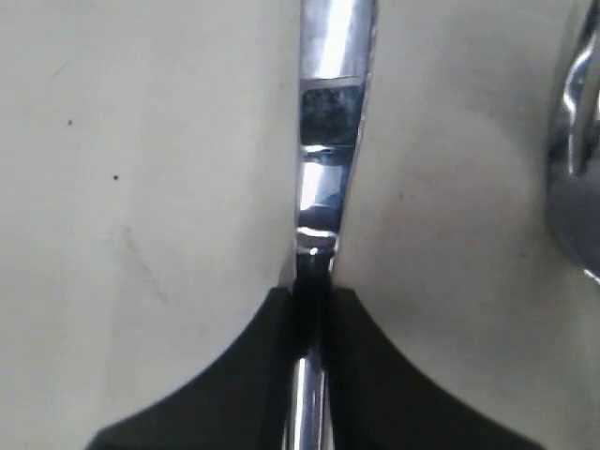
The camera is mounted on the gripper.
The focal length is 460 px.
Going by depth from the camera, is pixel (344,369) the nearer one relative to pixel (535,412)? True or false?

True

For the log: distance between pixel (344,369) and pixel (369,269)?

3.4 centimetres

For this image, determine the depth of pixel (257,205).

12.0 centimetres

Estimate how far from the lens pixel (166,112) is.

11.9 centimetres

